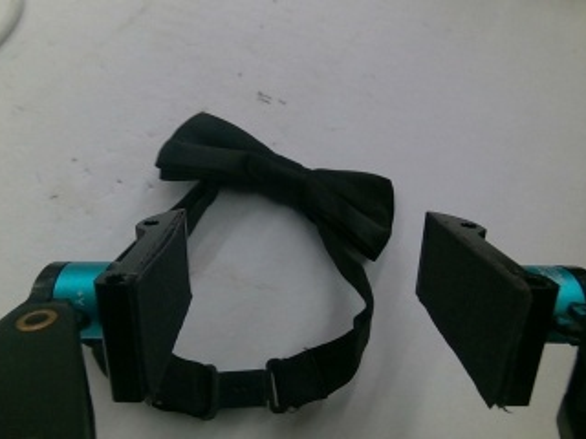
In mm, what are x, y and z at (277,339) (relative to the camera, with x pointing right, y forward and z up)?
(-6, 142, -43)

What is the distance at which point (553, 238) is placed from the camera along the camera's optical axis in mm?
175

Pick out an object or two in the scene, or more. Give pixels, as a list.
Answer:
- black bow tie (281,183)

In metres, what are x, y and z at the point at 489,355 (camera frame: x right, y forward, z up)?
(0.038, 0.079, -0.026)

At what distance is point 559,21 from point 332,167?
0.19m

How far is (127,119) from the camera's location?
185mm

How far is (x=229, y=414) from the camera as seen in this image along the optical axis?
12.8 centimetres

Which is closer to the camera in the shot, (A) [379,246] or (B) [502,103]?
(A) [379,246]

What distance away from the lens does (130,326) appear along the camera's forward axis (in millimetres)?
67

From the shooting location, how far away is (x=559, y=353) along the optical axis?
5.64 inches

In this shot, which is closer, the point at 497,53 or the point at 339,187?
the point at 339,187

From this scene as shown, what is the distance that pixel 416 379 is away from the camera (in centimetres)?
14.0

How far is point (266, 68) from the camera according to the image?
21.2 centimetres

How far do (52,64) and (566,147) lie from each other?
26.5cm

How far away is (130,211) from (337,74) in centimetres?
13.0

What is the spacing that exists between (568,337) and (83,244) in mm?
154

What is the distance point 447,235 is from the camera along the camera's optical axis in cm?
9.4

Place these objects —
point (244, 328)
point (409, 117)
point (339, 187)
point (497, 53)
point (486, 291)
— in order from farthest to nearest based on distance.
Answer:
point (497, 53) > point (409, 117) > point (339, 187) > point (244, 328) > point (486, 291)
